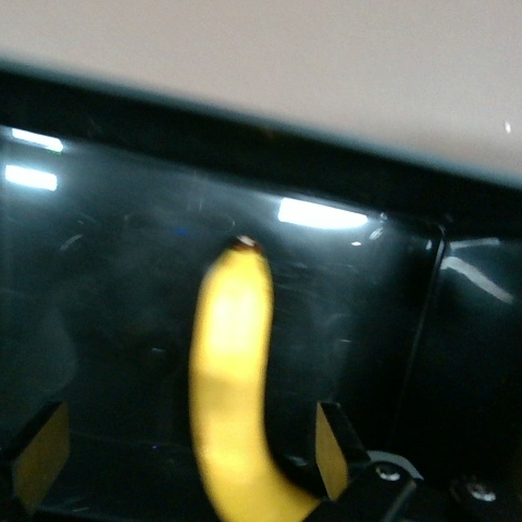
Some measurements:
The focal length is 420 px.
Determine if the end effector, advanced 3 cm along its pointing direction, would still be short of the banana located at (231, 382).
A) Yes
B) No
A) Yes
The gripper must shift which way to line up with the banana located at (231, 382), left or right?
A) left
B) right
B) right
